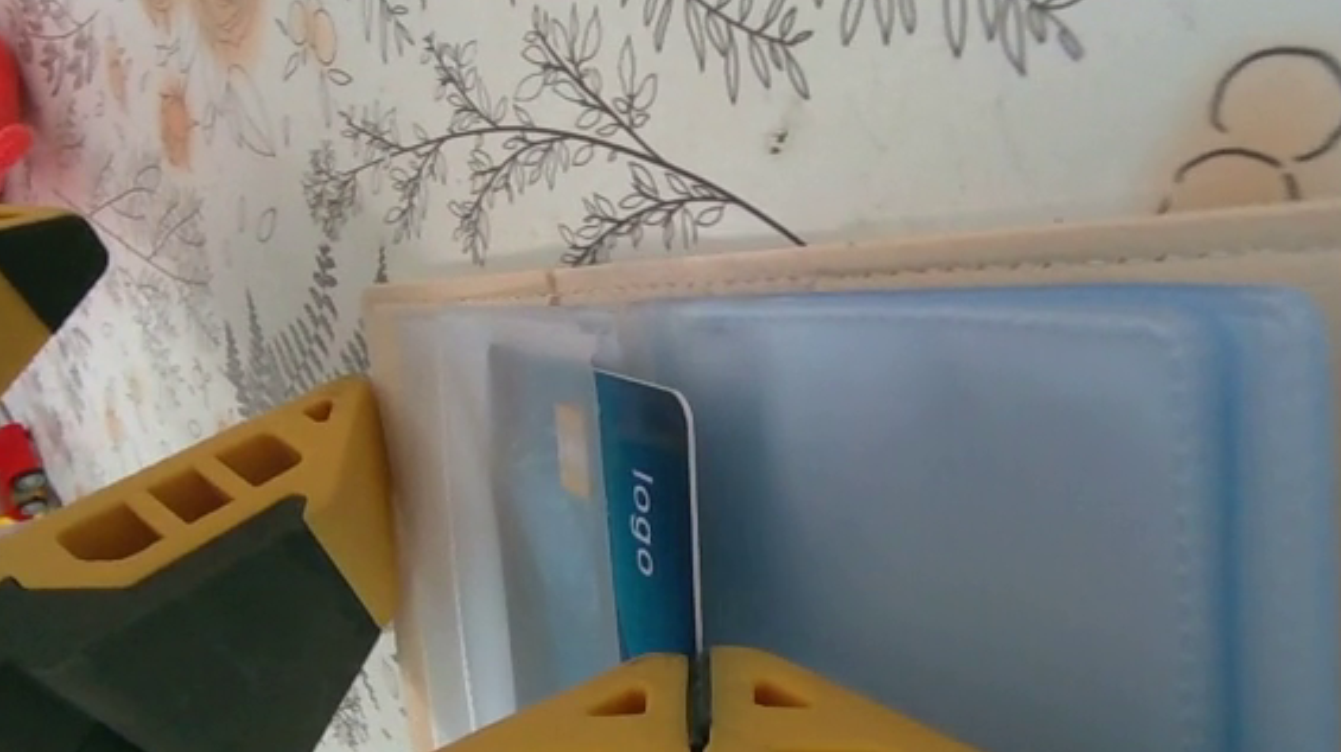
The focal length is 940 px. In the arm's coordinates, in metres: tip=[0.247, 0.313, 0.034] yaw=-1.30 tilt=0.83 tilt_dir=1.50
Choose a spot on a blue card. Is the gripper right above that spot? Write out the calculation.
Blue card: pixel (646, 530)
Spot straight below the gripper: (792, 652)
Offset right in the image ≈ -0.019 m
Offset up in the image ≈ 0.010 m
Image right, in the arm's axes = (cos(yaw), sin(yaw)) = (cos(-1.30), sin(-1.30)) = (0.267, -0.964)
Image up, in the arm's axes = (-sin(yaw), cos(yaw)) = (0.964, 0.267)
Move = offset right * image right + offset up * image up = -0.019 * (0.267, -0.964) + 0.010 * (0.964, 0.267) = (0.005, 0.021) m
Goal = tip + move = (0.247, 0.313) + (0.005, 0.021) = (0.252, 0.334) m
Length of the move = sqrt(0.005^2 + 0.021^2) = 0.022 m
Lined up (within 0.02 m)? 0.022 >= 0.02, so no
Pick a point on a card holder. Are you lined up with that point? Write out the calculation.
Card holder: pixel (1002, 506)
Spot straight below the gripper: (792, 652)
Offset right in the image ≈ 0.023 m
Offset up in the image ≈ 0.023 m
Image right, in the arm's axes = (cos(yaw), sin(yaw)) = (cos(-1.30), sin(-1.30)) = (0.267, -0.964)
Image up, in the arm's axes = (-sin(yaw), cos(yaw)) = (0.964, 0.267)
Move = offset right * image right + offset up * image up = 0.023 * (0.267, -0.964) + 0.023 * (0.964, 0.267) = (0.028, -0.016) m
Goal = tip + move = (0.247, 0.313) + (0.028, -0.016) = (0.275, 0.297) m
Length of the move = sqrt(0.028^2 + (-0.016)^2) = 0.032 m
Lined up (within 0.02 m)? 0.032 >= 0.02, so no
